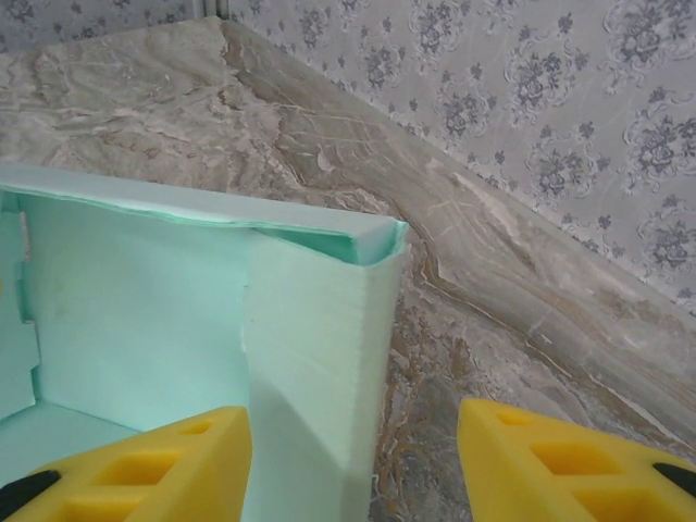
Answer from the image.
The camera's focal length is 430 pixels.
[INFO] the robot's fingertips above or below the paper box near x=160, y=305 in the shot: below
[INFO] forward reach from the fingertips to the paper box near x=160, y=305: 6 cm
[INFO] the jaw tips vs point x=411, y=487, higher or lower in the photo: higher
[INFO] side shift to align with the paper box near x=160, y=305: 7 cm to the left
